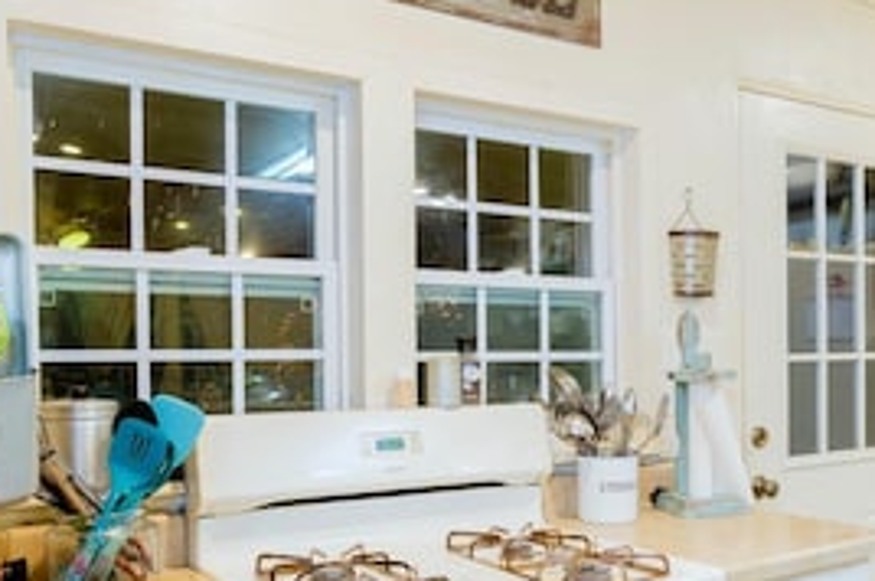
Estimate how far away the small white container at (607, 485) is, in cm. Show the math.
Edges: (607, 455), (607, 525)
True size ≈ 16.1 cm
Apparent size = 525 - 455 = 70 px
Focal length ≈ 970 px
Depth = focal length * true size / apparent size = 970 * 16.1 / 70 = 223.1 cm
